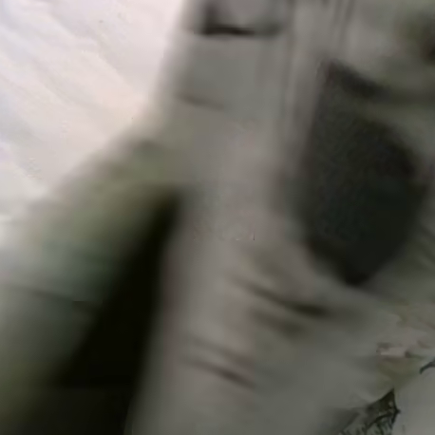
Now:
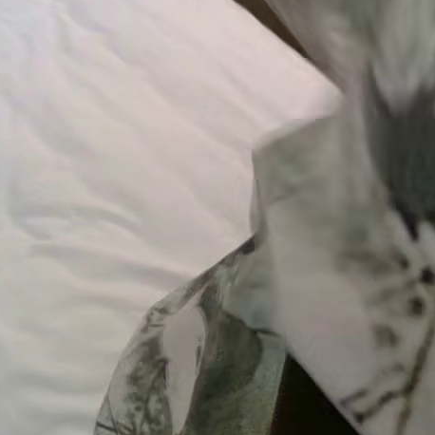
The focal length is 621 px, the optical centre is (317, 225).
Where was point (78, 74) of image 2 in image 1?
[19, 48]
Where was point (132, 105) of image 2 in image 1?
[82, 81]
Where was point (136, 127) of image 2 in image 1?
[87, 106]
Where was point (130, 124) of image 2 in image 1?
[80, 103]
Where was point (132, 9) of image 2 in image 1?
out of view
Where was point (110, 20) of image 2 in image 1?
out of view
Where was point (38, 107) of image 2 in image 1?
out of view
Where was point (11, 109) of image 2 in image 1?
out of view
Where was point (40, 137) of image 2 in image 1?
out of view
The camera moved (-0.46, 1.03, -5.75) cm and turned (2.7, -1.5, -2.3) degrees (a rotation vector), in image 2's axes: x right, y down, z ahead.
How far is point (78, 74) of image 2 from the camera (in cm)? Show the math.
Same point in image 1: (19, 48)
Lens distortion: small
Corrected for the turn = (19, 48) rotated by (-2.7, 1.5, 2.3) degrees = (49, 70)
Parallax in x = 49 - 78 = -29 px
Pixels from centre = 49 - 317 = -268 px
Depth = (focal length * move right - pixels from centre * move ahead) / parallax = (621 * (-0.46) - (-268) * (-5.75)) / (-29) = (-285.66 - 1541) / (-29) = -1826.66 / (-29) = 63.0 cm
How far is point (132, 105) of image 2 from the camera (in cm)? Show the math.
Same point in image 1: (82, 81)
Lens distortion: small
Corrected for the turn = (82, 81) rotated by (-2.7, 1.5, 2.3) degrees = (108, 104)
Parallax in x = 108 - 132 = -24 px
Pixels from centre = 108 - 317 = -209 px
Depth = (focal length * move right - pixels from centre * move ahead) / parallax = (621 * (-0.46) - (-209) * (-5.75)) / (-24) = (-285.66 - 1201.75) / (-24) = -1487.41 / (-24) = 62.0 cm
